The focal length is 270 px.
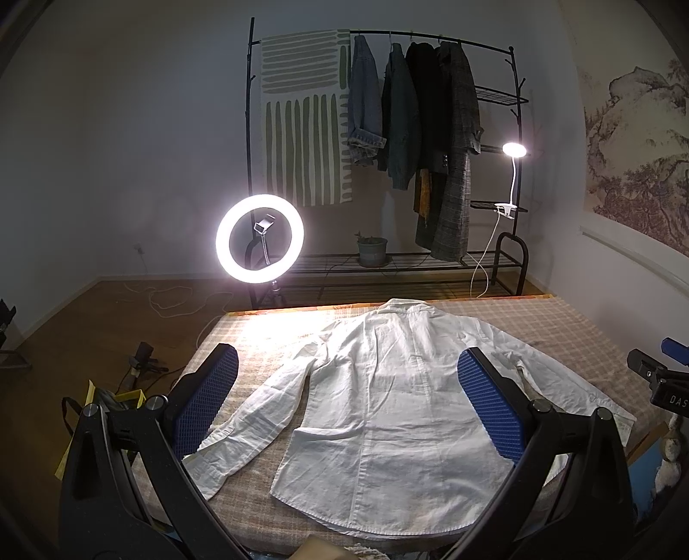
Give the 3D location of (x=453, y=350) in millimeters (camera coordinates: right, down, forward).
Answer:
(241, 169, 540)

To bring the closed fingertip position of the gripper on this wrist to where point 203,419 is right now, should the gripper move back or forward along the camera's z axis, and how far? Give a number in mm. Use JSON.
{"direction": "back", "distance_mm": 57}

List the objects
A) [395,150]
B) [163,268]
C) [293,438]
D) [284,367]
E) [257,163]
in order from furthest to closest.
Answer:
1. [163,268]
2. [257,163]
3. [395,150]
4. [284,367]
5. [293,438]

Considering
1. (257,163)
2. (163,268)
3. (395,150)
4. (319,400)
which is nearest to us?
(319,400)

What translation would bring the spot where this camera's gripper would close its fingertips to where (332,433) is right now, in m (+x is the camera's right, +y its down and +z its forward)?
(-0.020, 0.222, 0.243)

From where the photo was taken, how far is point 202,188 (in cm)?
145.2

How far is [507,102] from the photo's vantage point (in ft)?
3.47

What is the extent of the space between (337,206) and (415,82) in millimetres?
887

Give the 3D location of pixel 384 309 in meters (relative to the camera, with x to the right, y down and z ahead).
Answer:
(0.107, 0.094, 0.712)

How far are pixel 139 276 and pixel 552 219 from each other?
119.85 inches

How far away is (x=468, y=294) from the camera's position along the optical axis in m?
1.47

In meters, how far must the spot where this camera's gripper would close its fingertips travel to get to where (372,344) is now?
0.48

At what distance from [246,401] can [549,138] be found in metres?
1.97

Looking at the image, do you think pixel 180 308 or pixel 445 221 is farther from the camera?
pixel 180 308

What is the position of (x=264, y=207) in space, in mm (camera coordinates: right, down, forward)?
(-215, -177, 666)

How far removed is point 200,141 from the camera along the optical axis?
1.33 m

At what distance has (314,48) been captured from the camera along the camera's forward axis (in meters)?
0.91

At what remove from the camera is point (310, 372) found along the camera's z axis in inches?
20.08

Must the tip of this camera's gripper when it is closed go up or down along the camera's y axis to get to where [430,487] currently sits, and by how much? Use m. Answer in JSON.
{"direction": "down", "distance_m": 0.256}

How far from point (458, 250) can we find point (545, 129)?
1.15 m

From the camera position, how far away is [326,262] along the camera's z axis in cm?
140.1

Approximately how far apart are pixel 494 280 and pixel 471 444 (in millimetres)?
1439

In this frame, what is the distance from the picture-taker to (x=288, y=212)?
709mm

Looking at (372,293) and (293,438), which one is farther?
(372,293)

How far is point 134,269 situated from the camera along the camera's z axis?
1.66m

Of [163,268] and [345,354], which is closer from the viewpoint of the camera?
[345,354]

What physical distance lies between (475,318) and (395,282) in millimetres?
1012
